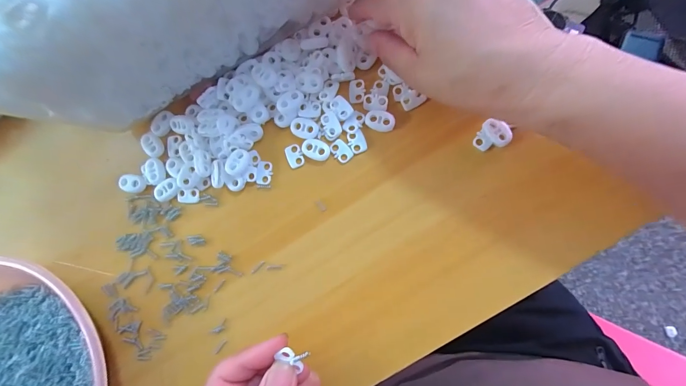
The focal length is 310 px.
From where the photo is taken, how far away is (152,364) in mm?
245

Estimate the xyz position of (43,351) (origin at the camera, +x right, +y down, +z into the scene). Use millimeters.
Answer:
(-224, 119, 234)

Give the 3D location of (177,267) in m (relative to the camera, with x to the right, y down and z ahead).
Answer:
(-0.131, 0.059, 0.247)

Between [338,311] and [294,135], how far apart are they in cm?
13.8

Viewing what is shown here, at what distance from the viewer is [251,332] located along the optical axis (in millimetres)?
235

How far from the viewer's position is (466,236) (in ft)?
0.745

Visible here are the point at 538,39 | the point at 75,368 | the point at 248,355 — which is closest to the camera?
the point at 538,39

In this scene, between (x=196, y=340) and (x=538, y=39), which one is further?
(x=196, y=340)

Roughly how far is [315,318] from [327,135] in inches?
5.43

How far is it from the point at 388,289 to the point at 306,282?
0.200ft

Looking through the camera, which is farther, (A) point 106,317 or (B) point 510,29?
(A) point 106,317

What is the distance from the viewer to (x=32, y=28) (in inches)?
5.60

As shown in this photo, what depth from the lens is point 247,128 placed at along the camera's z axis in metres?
0.240

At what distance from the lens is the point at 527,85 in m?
0.156

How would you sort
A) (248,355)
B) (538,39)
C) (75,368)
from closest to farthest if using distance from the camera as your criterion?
(538,39) → (248,355) → (75,368)

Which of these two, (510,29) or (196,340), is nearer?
(510,29)

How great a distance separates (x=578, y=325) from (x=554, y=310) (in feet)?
0.071

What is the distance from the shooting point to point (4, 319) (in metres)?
0.249

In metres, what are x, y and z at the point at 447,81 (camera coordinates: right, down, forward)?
(0.059, -0.063, 0.176)

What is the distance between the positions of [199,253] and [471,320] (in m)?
0.210

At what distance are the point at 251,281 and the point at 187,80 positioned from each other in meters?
0.161

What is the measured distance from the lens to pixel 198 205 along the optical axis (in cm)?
25.0

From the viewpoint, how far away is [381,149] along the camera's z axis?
238 millimetres
